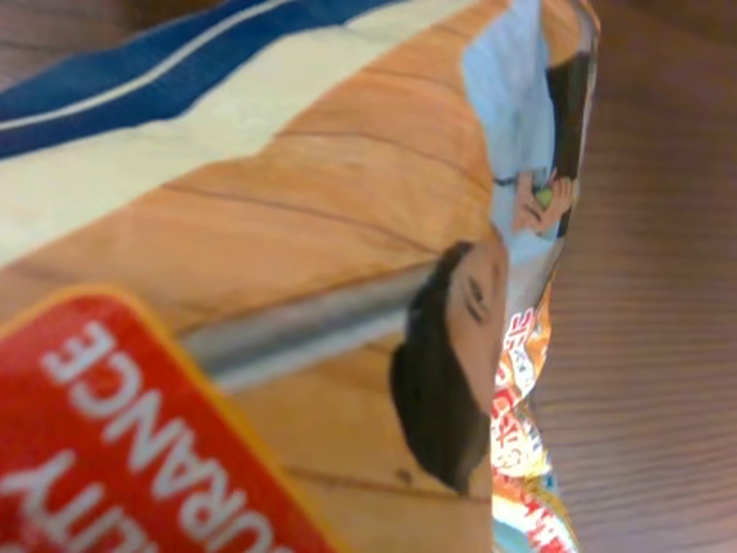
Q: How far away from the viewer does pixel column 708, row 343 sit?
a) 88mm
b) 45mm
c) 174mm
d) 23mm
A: c)
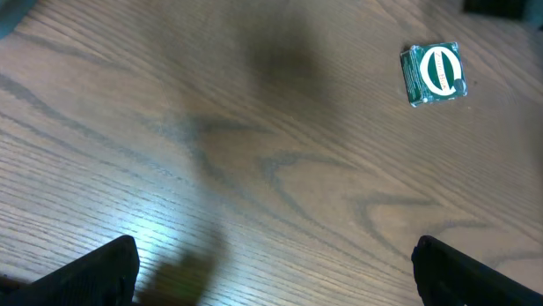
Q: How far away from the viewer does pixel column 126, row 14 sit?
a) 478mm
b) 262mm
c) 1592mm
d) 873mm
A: b)
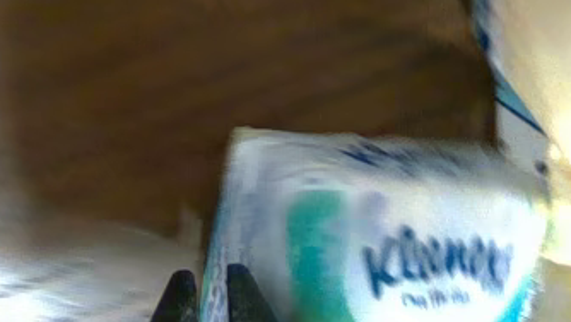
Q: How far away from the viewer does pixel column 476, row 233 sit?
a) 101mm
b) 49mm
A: a)
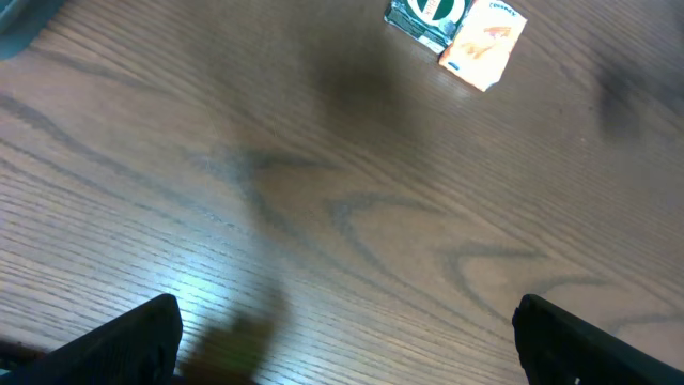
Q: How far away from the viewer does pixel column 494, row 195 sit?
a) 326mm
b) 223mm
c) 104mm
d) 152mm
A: a)
